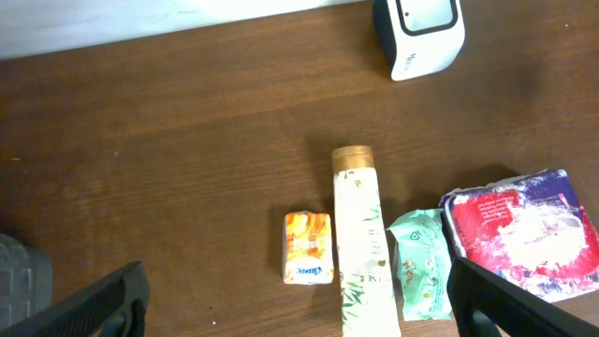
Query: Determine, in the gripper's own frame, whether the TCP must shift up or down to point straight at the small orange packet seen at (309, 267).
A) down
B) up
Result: A
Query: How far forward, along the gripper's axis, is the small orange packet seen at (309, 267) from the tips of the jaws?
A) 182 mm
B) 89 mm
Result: A
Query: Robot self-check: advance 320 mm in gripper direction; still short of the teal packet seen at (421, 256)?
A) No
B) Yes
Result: A
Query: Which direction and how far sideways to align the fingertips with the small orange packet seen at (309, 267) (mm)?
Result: 10 mm to the right
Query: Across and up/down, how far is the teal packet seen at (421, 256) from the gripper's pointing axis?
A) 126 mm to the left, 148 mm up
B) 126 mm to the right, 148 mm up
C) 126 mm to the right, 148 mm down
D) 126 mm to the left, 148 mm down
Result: C
